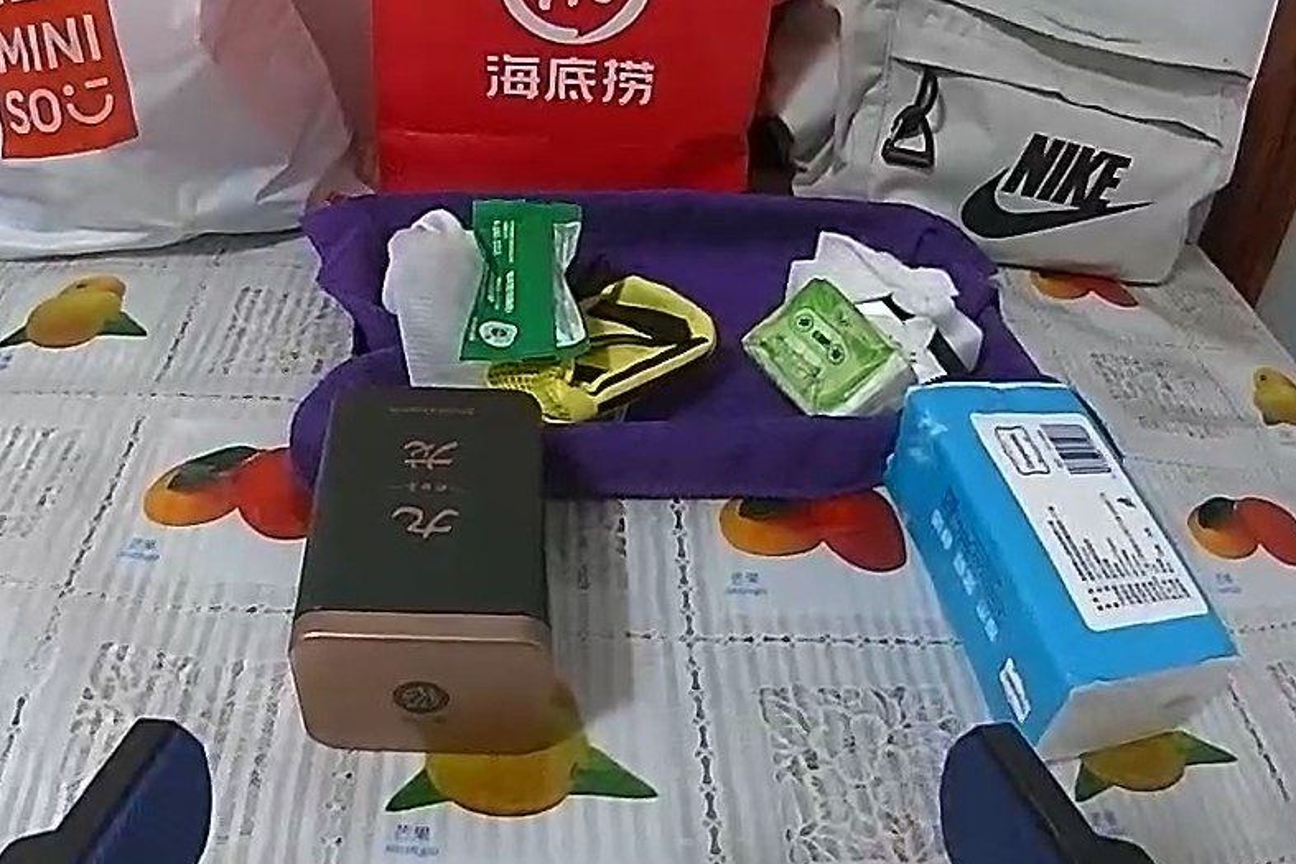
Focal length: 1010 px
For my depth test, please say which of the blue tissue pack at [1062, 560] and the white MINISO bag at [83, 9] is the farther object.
The white MINISO bag sits farther back.
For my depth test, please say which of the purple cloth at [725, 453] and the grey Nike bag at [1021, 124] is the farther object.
The grey Nike bag sits farther back.
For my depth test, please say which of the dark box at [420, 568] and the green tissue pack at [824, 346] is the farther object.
The green tissue pack sits farther back.
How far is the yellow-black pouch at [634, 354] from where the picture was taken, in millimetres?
It's about 454 millimetres away.
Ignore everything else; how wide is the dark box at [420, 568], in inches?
Probably around 3.0 inches.
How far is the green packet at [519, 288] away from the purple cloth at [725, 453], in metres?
Estimated: 0.123 metres.
